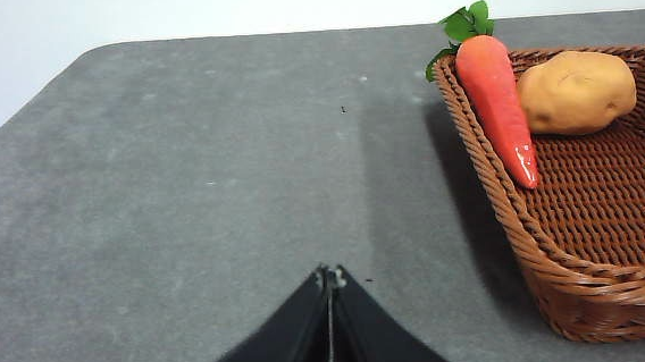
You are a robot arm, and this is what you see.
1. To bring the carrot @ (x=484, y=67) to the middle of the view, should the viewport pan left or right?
Right
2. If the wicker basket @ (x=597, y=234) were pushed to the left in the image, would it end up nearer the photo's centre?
Yes
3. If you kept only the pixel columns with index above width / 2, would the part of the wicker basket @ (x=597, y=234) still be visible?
Yes
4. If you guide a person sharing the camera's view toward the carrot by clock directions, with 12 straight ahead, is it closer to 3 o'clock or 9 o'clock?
3 o'clock
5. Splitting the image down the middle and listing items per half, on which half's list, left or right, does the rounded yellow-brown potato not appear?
Left
